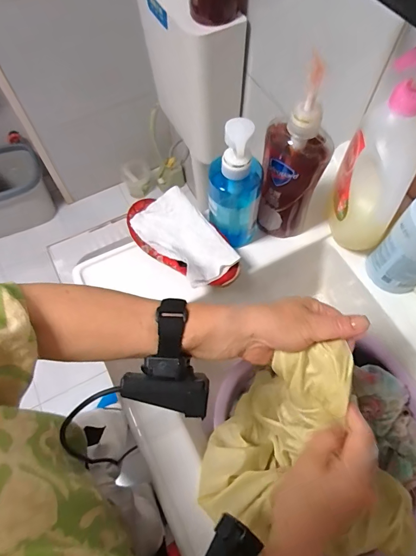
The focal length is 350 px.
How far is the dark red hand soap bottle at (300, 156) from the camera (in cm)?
44.1
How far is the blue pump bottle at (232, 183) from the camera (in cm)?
45.5
